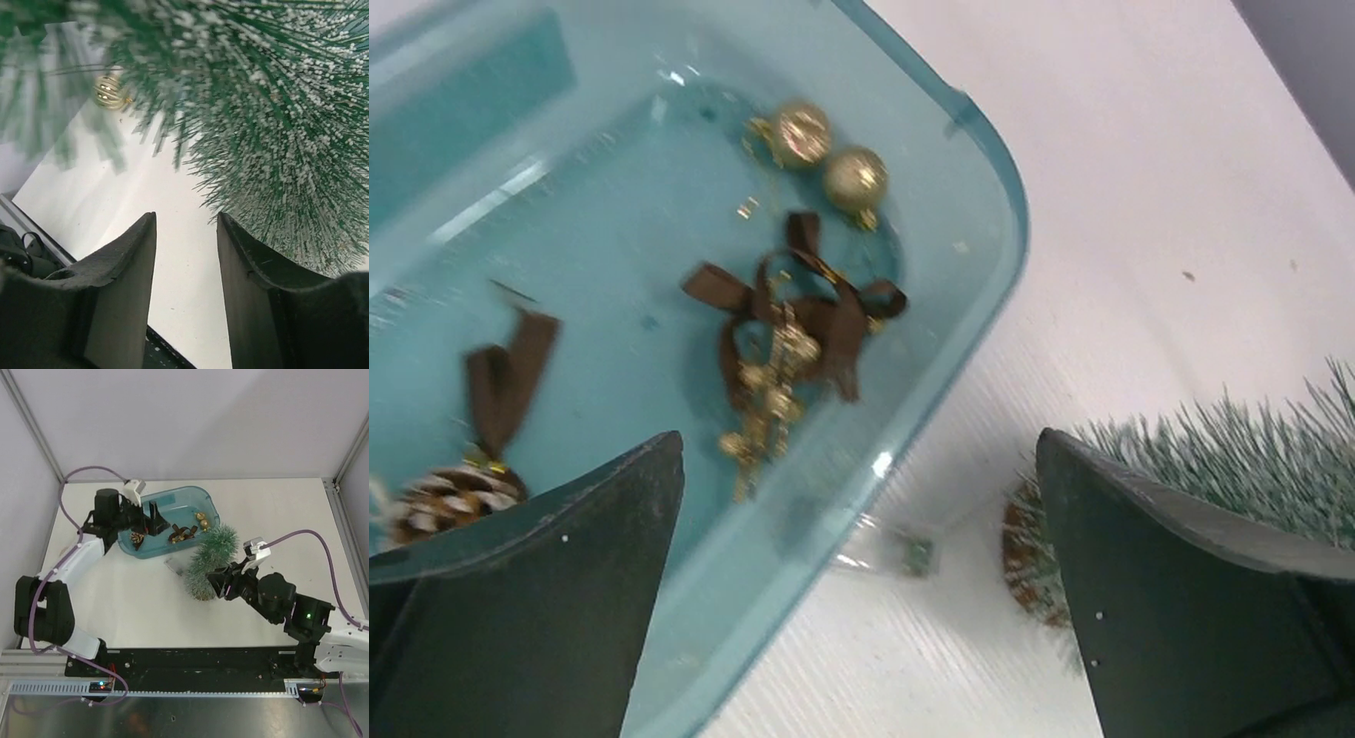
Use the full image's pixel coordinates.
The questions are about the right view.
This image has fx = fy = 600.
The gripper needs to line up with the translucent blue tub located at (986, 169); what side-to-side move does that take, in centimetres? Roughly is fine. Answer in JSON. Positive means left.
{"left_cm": -7}
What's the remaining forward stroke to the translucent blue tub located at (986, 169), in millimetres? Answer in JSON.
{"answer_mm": 209}
